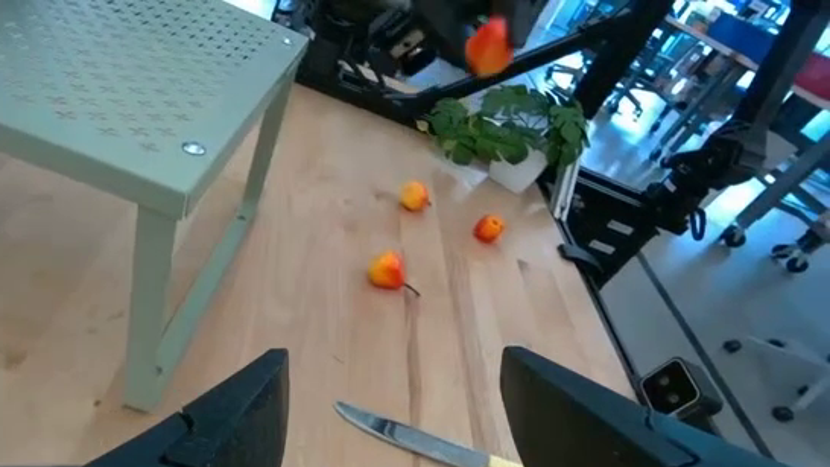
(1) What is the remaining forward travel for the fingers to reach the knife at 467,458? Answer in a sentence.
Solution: The forward distance from the fingertips along the gripper's pointing direction to the knife at 467,458 is 16.6 centimeters.
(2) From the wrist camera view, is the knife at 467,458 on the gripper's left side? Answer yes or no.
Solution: No.
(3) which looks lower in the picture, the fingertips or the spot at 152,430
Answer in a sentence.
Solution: The spot at 152,430 is lower in the picture.
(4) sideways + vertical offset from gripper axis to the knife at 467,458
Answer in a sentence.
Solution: Aligning the claw with the knife at 467,458 in the tool frame takes 6.8 centimeters to the right and 16.5 centimeters down.
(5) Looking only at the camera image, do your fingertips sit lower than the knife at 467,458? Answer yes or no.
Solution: No.
